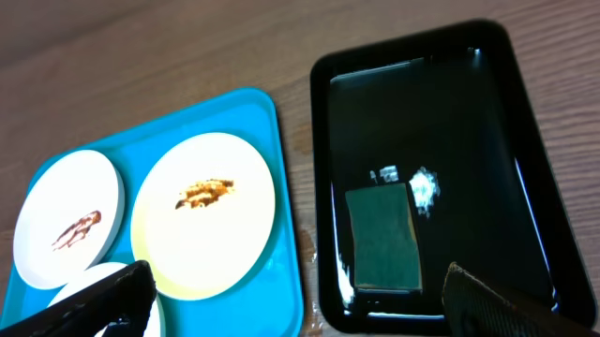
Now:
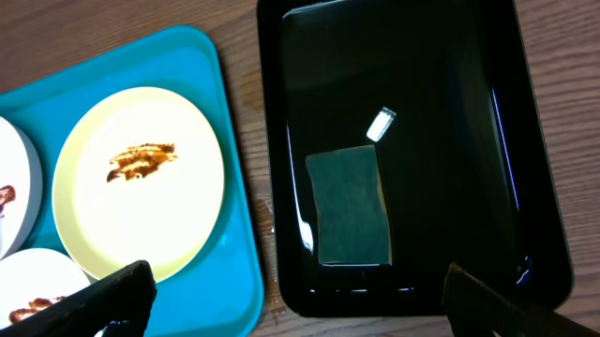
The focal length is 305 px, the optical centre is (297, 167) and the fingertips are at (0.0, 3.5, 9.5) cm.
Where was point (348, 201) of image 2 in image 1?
[382, 230]
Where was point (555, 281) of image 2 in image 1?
[580, 310]
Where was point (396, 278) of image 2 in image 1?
[426, 304]
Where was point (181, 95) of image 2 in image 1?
[243, 140]
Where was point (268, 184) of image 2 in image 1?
[312, 217]
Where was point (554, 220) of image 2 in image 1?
[574, 256]
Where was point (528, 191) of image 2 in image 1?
[549, 229]
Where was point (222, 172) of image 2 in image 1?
[273, 205]
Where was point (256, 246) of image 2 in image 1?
[299, 271]
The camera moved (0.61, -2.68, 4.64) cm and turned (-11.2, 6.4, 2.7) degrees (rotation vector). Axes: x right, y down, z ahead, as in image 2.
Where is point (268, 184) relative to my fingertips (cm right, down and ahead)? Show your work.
In image 1: (312, 217)
Lens distortion: small
Without the rotation = (312, 217) rotated by (11.2, -6.4, -2.7) degrees = (279, 157)
Parallax in y = 157 - 184 = -27 px
Pixels from centre = 157 - 167 = -10 px
Depth = (focal length * move down - pixels from centre * move ahead) / parallax = (305 * (-2.68) - (-10) * 4.64) / (-27) = (-817.4 - (-46.4)) / (-27) = -771 / (-27) = 28.6 cm
Right of the camera = (x - centre x) * depth / focal length = (268 - 297) * 28.6 / 305 = -2.7 cm
Down from the camera = (y - centre y) * depth / focal length = (184 - 167) * 28.6 / 305 = 1.6 cm
Offset = (right, down, depth) - fingertips = (-2.7, 1.6, 28.6) - (0.0, 3.5, 9.5) = (-2.7, -1.9, 19.1) cm
Would closing now pinch that exact spot? no
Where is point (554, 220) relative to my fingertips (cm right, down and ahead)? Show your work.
In image 1: (574, 256)
Lens distortion: small
Without the rotation = (574, 256) rotated by (11.2, -6.4, -2.7) degrees = (512, 178)
Parallax in x = 512 - 554 = -42 px
Pixels from centre = 512 - 297 = 215 px
Depth = (focal length * move right - pixels from centre * move ahead) / parallax = (305 * 0.61 - 215 * 4.64) / (-42) = (186.05 - 997.6) / (-42) = -811.55 / (-42) = 19.3 cm
Right of the camera ~ 16.5 cm
Down from the camera ~ 3.4 cm
Offset = (right, down, depth) - fingertips = (16.5, 3.4, 19.3) - (0.0, 3.5, 9.5) = (16.5, -0.1, 9.8) cm
Would closing now pinch that exact spot? no
